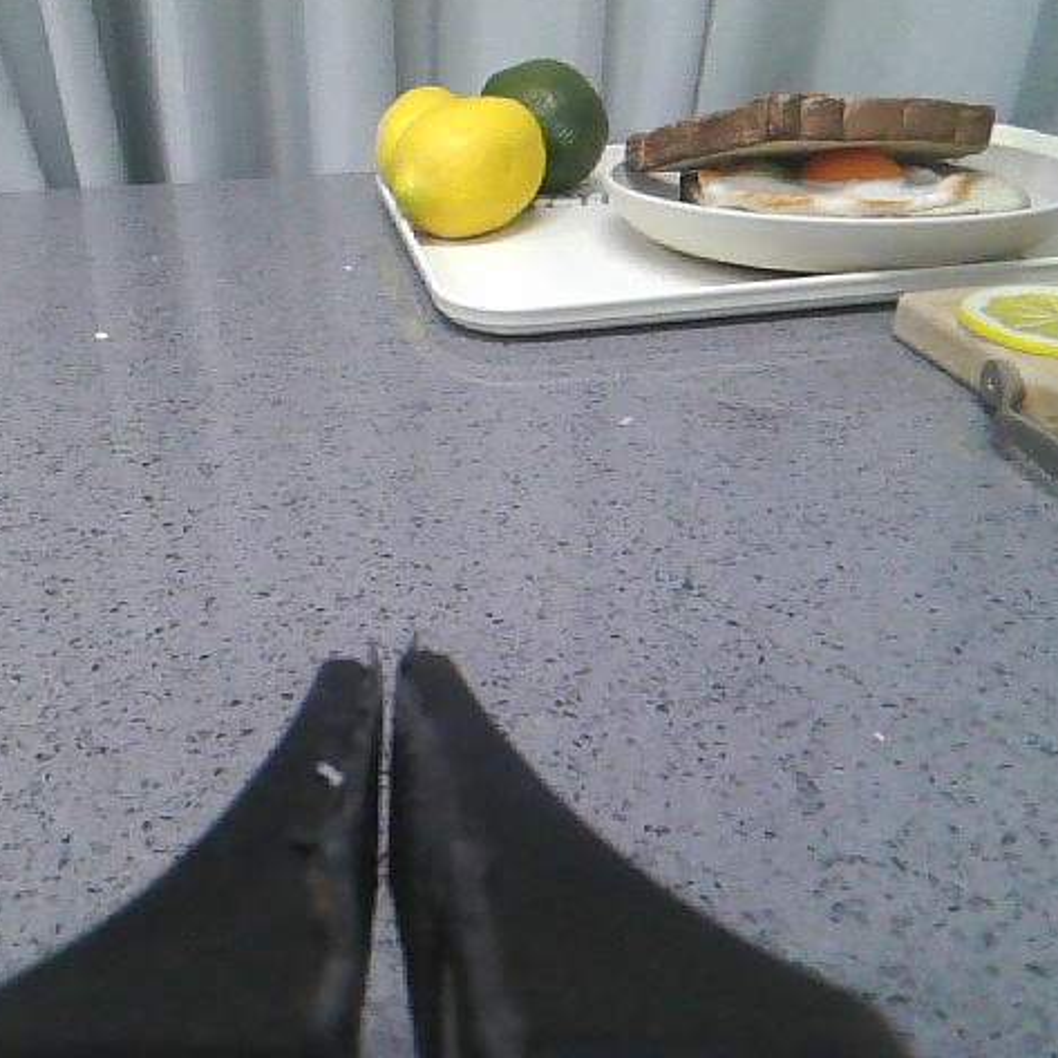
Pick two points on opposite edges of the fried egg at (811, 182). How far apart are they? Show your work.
Actual size ≈ 13.6 cm
Edges: (692, 182), (1007, 182)
Size in the image = 1007 − 692 = 315 px
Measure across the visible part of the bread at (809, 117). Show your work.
Actual size ≈ 2.2 cm
Edges: (809, 95), (811, 151)
Size in the image = √((811 − 809)² + (151 − 95)²) = 56 px
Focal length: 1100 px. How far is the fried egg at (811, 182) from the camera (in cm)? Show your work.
Distance = focal length × actual size / size in the image = 1100 × 13.6 / 315 = 47.5 cm
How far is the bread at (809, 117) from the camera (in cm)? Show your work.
Distance = focal length × actual size / size in the image = 1100 × 2.2 / 56 = 43.2 cm
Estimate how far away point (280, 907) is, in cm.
6.7
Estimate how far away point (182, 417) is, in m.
0.364
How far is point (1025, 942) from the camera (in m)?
0.174
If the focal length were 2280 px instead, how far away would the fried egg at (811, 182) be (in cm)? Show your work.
Distance = focal length × actual size / size in the image = 2280 × 13.6 / 315 = 98.4 cm
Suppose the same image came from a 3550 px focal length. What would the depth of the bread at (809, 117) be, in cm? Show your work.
Distance = focal length × actual size / size in the image = 3550 × 2.2 / 56 = 139.5 cm
